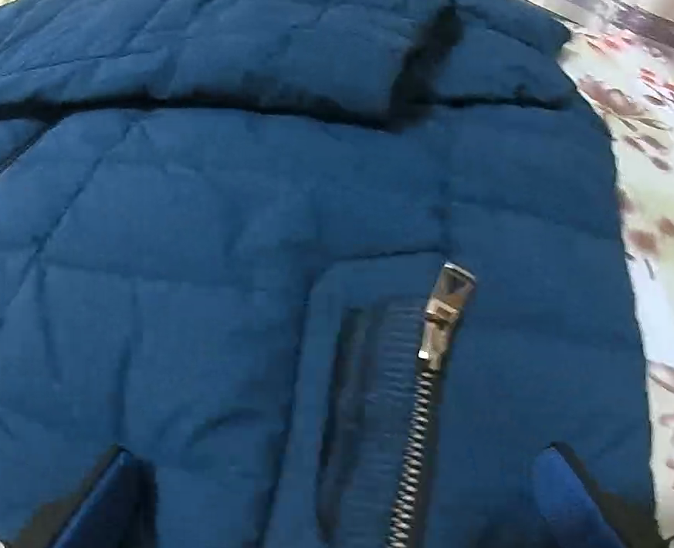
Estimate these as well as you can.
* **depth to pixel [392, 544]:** 9.3cm
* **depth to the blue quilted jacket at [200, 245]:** 14.5cm
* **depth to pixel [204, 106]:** 19.6cm
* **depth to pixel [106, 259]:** 14.2cm
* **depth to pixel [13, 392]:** 11.1cm
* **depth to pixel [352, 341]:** 12.6cm
